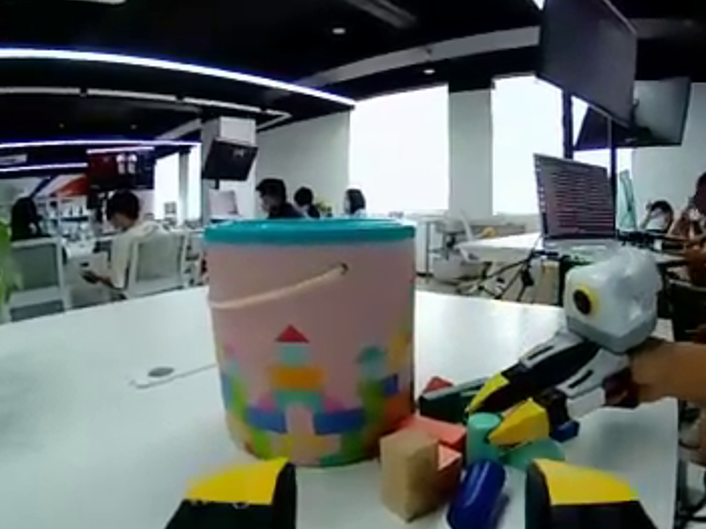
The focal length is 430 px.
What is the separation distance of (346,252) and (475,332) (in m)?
0.469

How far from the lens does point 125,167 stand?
10.255ft

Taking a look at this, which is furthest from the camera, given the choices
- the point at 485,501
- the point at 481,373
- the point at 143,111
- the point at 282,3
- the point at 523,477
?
the point at 143,111

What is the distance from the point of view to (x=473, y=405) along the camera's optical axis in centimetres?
33.8

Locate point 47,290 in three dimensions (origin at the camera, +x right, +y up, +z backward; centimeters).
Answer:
(-195.0, -13.8, -215.6)

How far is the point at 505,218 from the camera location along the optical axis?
4.592m

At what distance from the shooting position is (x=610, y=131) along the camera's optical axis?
1442mm

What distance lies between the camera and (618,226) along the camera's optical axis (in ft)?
4.604

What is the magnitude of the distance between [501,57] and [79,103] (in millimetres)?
5645

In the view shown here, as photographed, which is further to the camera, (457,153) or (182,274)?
(457,153)

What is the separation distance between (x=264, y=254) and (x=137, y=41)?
14.675 ft

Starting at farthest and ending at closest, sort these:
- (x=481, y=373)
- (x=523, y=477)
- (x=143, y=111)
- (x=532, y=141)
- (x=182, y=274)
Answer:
1. (x=143, y=111)
2. (x=532, y=141)
3. (x=182, y=274)
4. (x=481, y=373)
5. (x=523, y=477)

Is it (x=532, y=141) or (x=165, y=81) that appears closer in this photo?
(x=532, y=141)

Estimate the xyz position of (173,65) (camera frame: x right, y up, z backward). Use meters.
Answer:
(-1.833, 1.980, -3.625)

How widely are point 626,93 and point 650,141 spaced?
41.7cm

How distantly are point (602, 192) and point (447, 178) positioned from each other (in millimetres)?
4077

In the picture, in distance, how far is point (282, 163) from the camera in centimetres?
658.4

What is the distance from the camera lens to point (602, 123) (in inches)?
59.88

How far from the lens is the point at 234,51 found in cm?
423.9

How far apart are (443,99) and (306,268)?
5.289 meters

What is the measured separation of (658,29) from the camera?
2669mm

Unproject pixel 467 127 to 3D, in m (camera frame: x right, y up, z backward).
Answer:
(1.363, 1.679, -4.822)

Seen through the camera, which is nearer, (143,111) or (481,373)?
(481,373)
